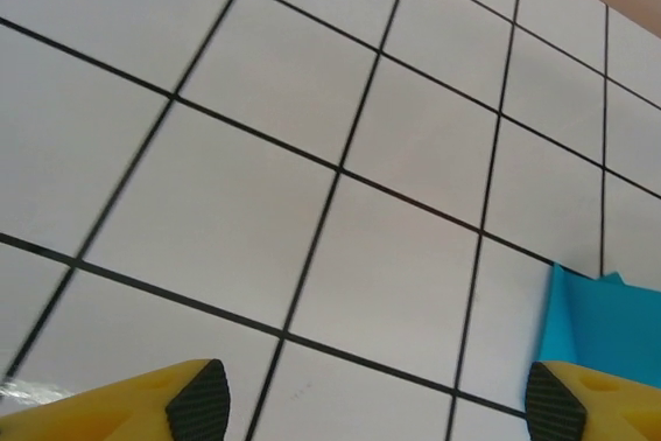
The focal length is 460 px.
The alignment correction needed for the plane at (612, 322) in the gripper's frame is 14.8 cm to the right and 11.4 cm down.
